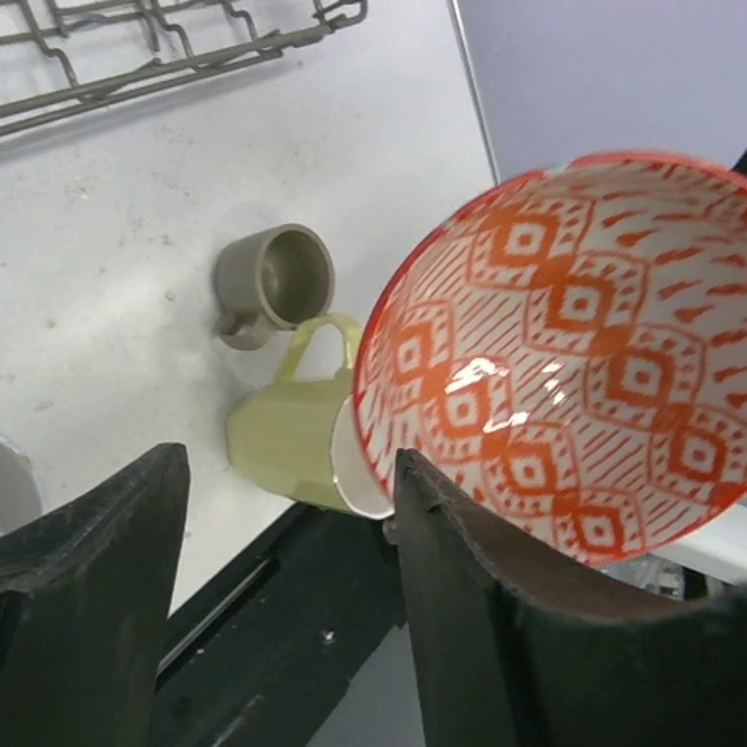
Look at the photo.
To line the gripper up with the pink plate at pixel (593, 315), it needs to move 9.0 cm to the right.
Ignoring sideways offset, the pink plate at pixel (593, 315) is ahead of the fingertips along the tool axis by 6.5 cm.
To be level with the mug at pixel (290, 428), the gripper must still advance 14.3 cm.
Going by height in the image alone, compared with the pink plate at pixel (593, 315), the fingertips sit lower.
